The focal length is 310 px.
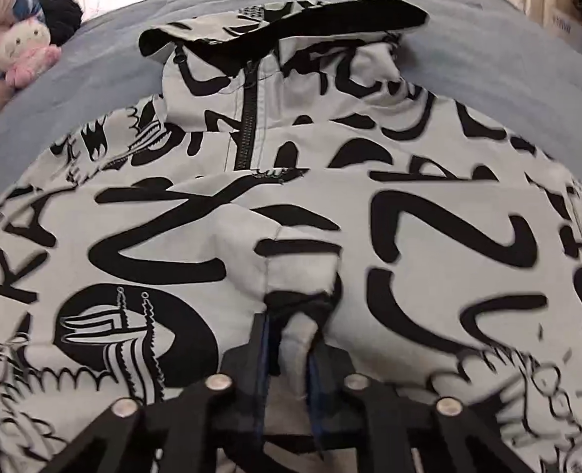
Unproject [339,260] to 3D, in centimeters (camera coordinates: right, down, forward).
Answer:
(2.2, 1.1, 13.7)

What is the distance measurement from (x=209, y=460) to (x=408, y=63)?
0.360m

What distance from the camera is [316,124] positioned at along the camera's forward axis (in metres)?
0.225

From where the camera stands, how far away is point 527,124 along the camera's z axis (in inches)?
8.54

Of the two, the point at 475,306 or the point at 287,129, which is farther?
the point at 287,129

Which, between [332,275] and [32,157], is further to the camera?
[32,157]

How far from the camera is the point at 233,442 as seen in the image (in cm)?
6.5

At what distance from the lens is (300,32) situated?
0.775 feet

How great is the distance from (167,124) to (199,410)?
9.39 inches

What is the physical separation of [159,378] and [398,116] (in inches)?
9.64

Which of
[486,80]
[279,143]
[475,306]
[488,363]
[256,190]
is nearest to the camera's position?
[488,363]

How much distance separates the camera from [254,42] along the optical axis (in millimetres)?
251

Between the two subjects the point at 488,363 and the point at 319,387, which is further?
the point at 488,363

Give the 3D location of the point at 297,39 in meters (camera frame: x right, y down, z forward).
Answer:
(0.006, -0.166, 0.222)

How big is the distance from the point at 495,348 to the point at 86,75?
61.8cm

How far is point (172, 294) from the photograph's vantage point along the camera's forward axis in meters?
0.142

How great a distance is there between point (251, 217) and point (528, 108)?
0.309m

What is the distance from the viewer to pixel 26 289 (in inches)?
5.98

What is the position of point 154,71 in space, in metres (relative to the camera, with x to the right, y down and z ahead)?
(-0.176, -0.217, 0.331)

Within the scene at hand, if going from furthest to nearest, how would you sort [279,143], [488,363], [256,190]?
1. [279,143]
2. [256,190]
3. [488,363]

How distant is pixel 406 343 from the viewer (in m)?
0.117

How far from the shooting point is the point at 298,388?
0.105 meters

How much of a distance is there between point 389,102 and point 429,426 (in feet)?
0.776
